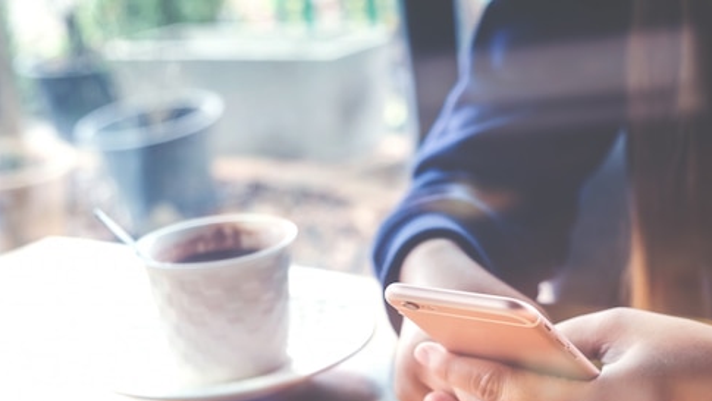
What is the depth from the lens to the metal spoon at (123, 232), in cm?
61.9
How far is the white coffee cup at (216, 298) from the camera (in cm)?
56.2
